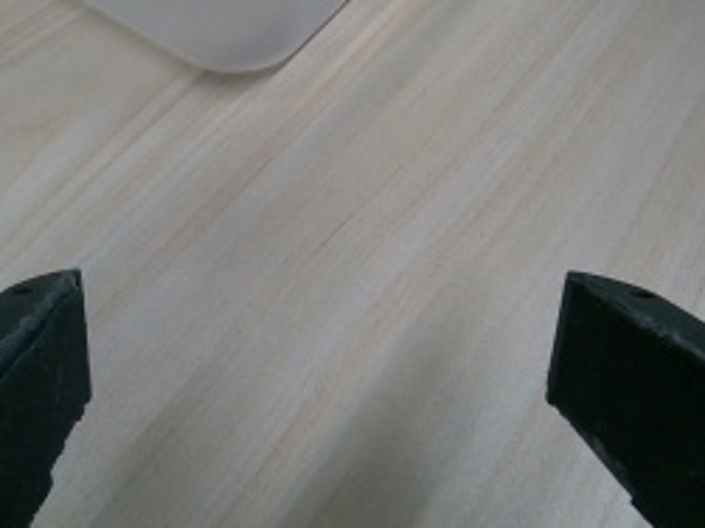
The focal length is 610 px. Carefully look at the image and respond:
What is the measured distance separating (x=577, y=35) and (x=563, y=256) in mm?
83

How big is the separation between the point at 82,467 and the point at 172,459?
18 mm

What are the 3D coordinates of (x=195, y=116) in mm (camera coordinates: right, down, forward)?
(-43, -40, 161)

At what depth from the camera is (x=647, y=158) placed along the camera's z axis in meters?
0.182

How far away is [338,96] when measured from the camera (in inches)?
6.83

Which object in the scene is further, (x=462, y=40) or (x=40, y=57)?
(x=462, y=40)

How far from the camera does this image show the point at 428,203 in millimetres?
162

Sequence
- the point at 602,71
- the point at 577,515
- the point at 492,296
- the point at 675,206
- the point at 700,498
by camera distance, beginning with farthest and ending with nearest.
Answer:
the point at 602,71 > the point at 675,206 > the point at 492,296 > the point at 577,515 > the point at 700,498

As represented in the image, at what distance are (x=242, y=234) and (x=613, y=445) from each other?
0.308ft

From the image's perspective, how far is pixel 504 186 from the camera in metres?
0.169

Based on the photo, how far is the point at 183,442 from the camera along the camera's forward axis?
12.3 centimetres

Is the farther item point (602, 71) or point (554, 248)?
point (602, 71)

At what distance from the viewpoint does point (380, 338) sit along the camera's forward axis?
142 mm

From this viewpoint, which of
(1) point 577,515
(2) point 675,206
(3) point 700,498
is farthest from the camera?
(2) point 675,206

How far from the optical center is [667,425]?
72 mm

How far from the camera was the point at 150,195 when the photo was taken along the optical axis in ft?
0.485

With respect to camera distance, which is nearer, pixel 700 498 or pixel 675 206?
pixel 700 498

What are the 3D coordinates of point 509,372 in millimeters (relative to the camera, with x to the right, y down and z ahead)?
(35, 25, 144)

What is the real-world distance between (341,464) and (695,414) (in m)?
0.075

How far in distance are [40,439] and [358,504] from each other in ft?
0.232

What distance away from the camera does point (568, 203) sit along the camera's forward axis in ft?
0.557

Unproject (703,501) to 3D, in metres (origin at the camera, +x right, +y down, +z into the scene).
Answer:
(0.036, 0.024, 0.068)

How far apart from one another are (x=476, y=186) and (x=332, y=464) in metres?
0.082
